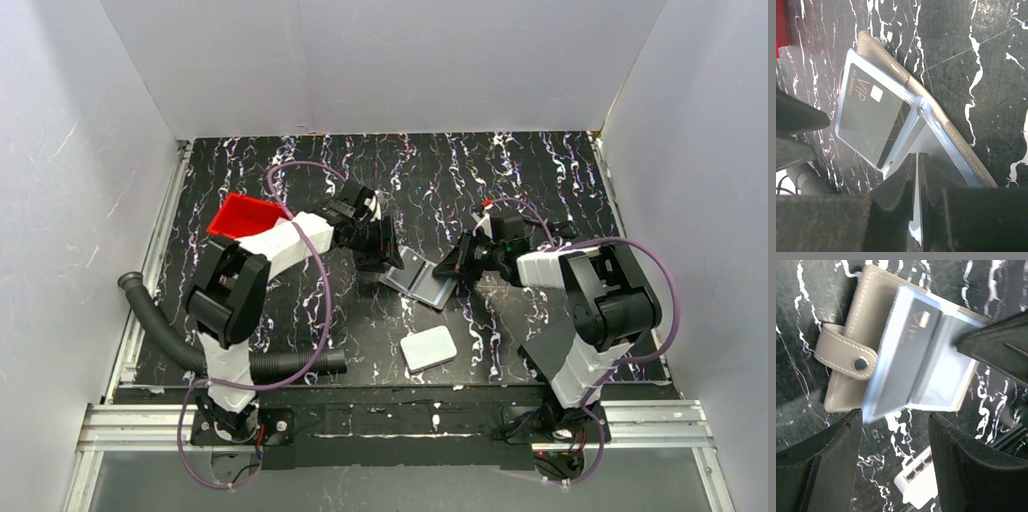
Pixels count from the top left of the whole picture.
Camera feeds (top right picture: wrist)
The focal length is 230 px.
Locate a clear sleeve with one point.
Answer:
(943, 157)

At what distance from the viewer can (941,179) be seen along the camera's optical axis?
0.307 ft

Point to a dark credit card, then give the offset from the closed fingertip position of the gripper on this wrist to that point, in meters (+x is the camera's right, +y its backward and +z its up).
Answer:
(873, 118), offset (-0.032, -0.030, 0.026)

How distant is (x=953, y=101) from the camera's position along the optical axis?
0.136 metres

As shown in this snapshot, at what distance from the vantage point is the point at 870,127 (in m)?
0.186

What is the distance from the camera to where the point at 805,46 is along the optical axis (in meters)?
0.342

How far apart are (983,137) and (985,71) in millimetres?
36

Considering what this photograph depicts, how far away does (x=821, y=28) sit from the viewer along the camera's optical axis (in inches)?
10.83

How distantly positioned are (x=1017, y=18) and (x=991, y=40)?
1.5 cm

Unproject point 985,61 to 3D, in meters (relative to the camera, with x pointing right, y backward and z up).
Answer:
(0.042, -0.112, 0.032)

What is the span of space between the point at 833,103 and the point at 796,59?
0.155 meters

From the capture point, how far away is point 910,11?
147 mm

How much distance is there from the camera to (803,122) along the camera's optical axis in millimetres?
221

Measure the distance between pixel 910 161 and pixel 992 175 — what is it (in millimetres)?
47

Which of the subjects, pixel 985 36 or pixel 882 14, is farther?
pixel 882 14

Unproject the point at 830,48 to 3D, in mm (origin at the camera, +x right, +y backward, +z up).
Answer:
(-81, -267, 89)

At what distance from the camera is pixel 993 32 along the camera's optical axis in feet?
0.342

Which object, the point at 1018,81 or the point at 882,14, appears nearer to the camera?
the point at 1018,81

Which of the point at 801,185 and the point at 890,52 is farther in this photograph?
the point at 801,185
